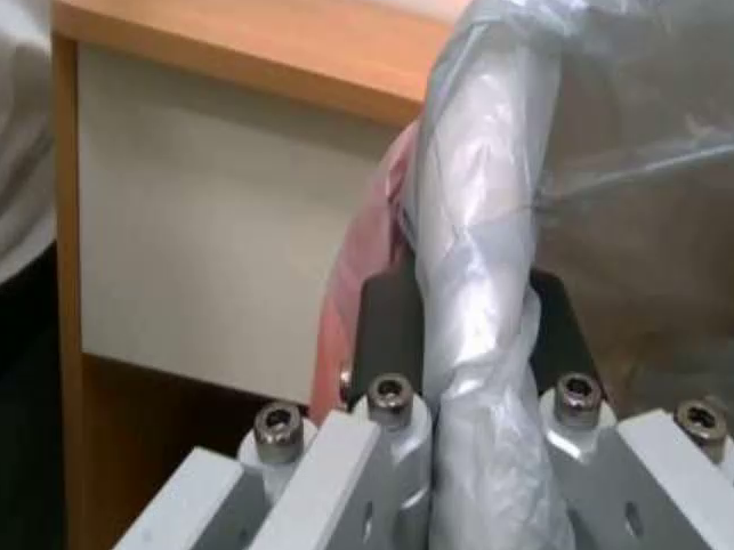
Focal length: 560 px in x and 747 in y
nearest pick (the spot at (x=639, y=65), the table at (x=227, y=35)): The spot at (x=639, y=65)
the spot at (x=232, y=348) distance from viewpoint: 341 mm
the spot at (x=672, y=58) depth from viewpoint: 130 mm
